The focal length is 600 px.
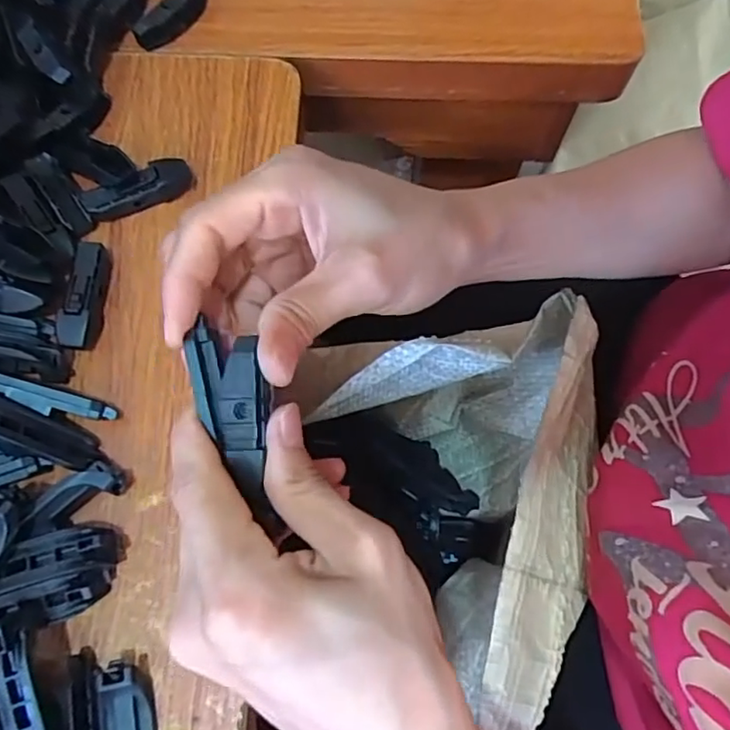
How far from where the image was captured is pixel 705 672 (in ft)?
0.610

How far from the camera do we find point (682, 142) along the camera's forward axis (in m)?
0.304

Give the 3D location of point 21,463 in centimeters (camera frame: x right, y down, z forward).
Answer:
(-14.7, 4.2, 25.7)

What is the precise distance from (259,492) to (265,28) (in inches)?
11.53

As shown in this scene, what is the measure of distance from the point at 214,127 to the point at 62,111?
7.7 cm

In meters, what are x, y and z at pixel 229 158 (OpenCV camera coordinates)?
(-0.073, -0.112, 0.326)

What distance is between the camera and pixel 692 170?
0.944 ft

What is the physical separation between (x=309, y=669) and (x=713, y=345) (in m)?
0.267

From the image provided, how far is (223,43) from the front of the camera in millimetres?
354

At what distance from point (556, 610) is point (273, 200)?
0.714 feet

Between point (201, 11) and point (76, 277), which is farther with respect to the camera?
point (201, 11)

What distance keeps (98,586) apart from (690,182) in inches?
12.59

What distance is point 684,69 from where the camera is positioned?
733mm

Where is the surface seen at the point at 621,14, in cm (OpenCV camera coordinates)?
(15.5, -21.1, 36.3)

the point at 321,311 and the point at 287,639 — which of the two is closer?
the point at 287,639

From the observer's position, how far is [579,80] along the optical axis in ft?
1.188

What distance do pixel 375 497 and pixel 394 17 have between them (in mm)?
300

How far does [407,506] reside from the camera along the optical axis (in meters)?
0.406

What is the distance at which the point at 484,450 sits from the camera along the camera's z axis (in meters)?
0.431

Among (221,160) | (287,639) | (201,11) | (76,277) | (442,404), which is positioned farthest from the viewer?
(442,404)

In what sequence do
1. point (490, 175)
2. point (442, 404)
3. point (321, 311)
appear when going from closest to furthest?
point (321, 311) < point (442, 404) < point (490, 175)

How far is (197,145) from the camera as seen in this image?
1.072 ft

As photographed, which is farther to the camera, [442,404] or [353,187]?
[442,404]
